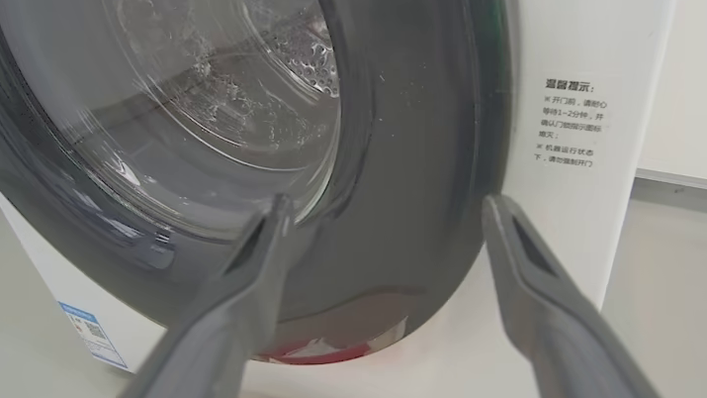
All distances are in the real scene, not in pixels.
The spot at 420,134 from the spot at 652,196, distance?
Answer:
From the spot at 420,134 to the spot at 652,196 it is 824 mm.
What's the distance from my viewpoint to the spot at 573,193?
Answer:
The camera is separated from the spot at 573,193 by 242 mm.
Find the distance between the spot at 59,240 and the spot at 532,163.
Answer:
The Euclidean distance from the spot at 59,240 to the spot at 532,163 measures 385 mm.
How far does the spot at 601,52 sit from the spot at 190,77?
Answer:
A string stretched from the spot at 190,77 to the spot at 601,52 would measure 276 mm.
distance from camera to the spot at 601,52?
Answer:
The range from the camera to the spot at 601,52 is 198 mm.
